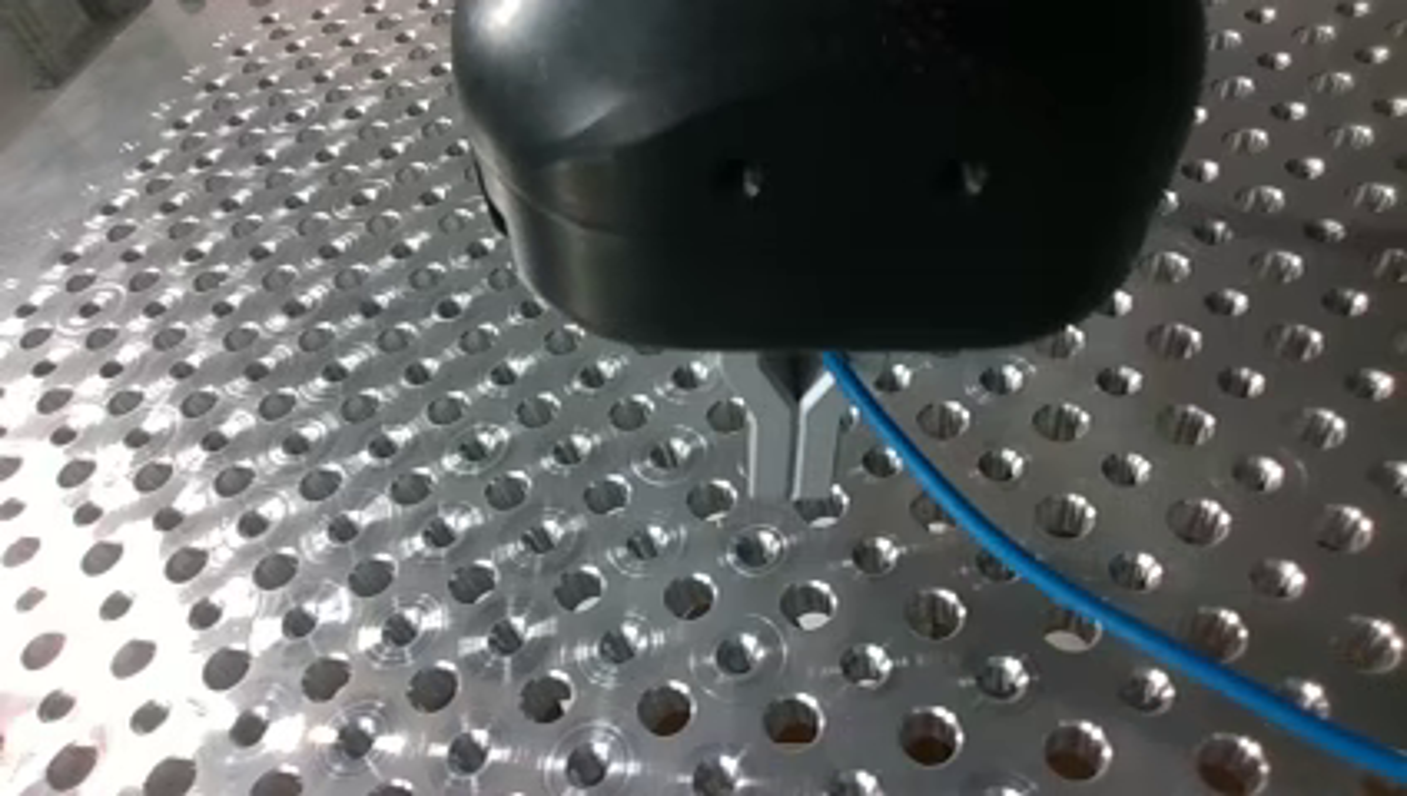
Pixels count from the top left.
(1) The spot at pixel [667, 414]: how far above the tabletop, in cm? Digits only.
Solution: 0.0
